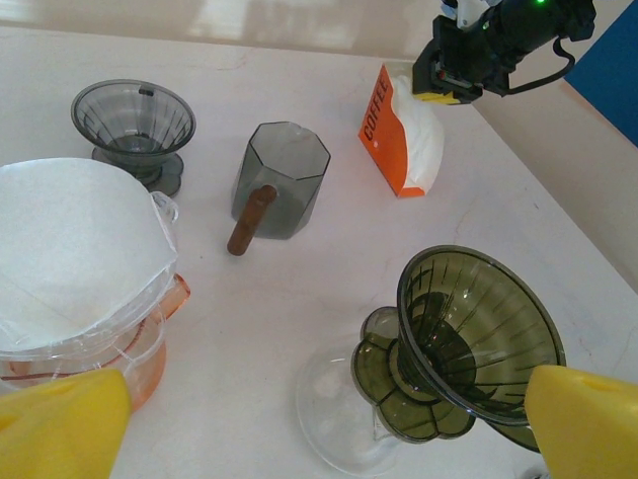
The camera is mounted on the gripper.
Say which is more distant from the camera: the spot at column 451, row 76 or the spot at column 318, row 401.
The spot at column 451, row 76
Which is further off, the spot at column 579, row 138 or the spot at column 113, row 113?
The spot at column 579, row 138
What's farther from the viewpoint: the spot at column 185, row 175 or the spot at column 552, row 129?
The spot at column 552, row 129
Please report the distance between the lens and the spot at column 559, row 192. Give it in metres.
~0.743m
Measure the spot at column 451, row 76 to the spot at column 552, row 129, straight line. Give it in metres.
~0.436m
